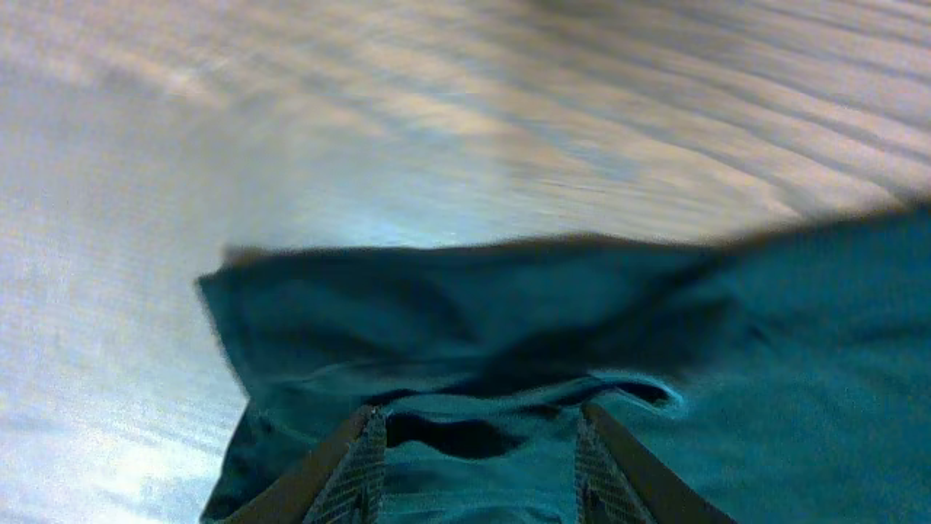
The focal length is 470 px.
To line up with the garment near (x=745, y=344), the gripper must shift right.
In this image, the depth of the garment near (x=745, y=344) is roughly 214 mm.
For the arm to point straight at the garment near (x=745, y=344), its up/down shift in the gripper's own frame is 55 mm down.
